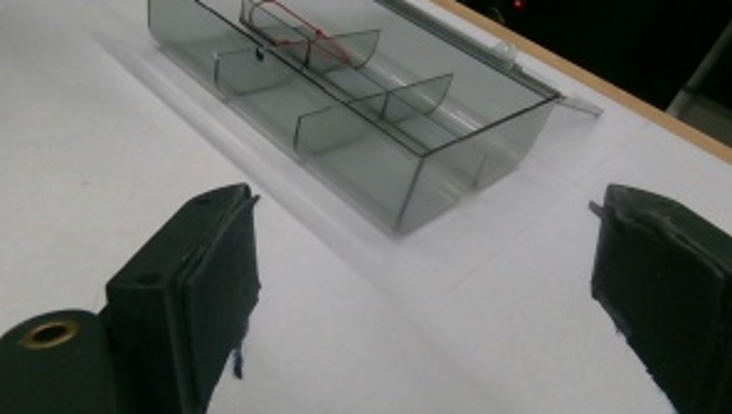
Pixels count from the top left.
> Depth of the surface at (55, 319) from the viewer in inches? Tell me briefly.
The depth of the surface at (55, 319) is 3 in.
> How far is the surface at (25, 89) from me, looking through this camera in inches? Use a full sentence.
The distance between the lens and the surface at (25, 89) is 9 in.
> How far away does the surface at (686, 109) sit from the point where this was shot in inches? Use a full sentence.
The camera is separated from the surface at (686, 109) by 60 in.
> I want the one farther from the camera, the surface at (521, 351) or the surface at (215, 156). Use a full sentence.
Between the surface at (215, 156) and the surface at (521, 351), the one that lies farther from the camera is the surface at (215, 156).
